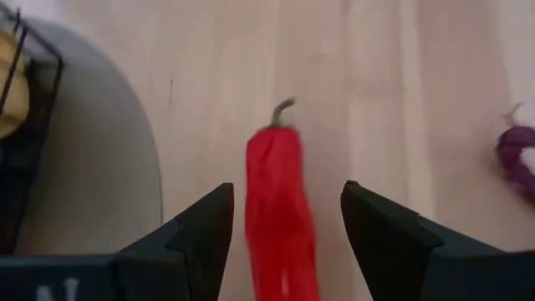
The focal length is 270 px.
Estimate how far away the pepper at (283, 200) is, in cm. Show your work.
Physical span: about 3.0 cm
Edge pixels: (246, 204), (306, 199)
Apparent span = sqrt((306 - 246)^2 + (204 - 199)^2) = 60 px
Distance from the camera = focal length * physical span / apparent span = 270 * 3.0 / 60 = 13.5 cm
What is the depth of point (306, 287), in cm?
11.9
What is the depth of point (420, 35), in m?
0.174
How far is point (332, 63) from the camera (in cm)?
17.8
